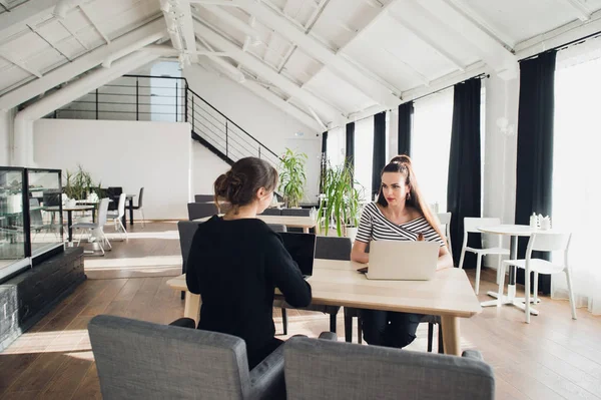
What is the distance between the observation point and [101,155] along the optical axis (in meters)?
10.6

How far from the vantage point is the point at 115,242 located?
747cm

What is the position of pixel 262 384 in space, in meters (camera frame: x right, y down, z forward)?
(-0.11, 0.52, 1.22)

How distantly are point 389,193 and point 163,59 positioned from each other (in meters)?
11.4

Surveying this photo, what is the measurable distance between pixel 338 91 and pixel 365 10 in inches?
144

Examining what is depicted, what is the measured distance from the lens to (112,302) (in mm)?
3916

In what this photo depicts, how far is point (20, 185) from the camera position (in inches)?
136

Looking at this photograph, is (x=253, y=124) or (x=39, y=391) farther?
(x=253, y=124)

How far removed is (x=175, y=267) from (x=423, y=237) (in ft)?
13.0

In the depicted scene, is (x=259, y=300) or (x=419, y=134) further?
(x=419, y=134)

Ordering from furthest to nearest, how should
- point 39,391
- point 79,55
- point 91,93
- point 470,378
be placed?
point 91,93
point 79,55
point 39,391
point 470,378

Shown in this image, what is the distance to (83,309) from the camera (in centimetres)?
370

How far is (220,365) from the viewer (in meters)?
1.00

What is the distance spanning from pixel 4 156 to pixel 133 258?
549 centimetres

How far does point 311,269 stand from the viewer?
6.16ft

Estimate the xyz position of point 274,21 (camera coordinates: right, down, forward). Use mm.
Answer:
(-426, -2973, 7246)

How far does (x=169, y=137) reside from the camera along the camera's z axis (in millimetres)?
10758

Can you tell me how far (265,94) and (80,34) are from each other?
5.32 meters

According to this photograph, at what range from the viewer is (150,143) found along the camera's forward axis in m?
10.7

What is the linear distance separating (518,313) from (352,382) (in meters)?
3.41

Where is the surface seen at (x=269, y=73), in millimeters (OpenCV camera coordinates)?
(-713, -2945, 10141)

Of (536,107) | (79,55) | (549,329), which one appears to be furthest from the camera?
(79,55)

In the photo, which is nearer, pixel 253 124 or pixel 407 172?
pixel 407 172
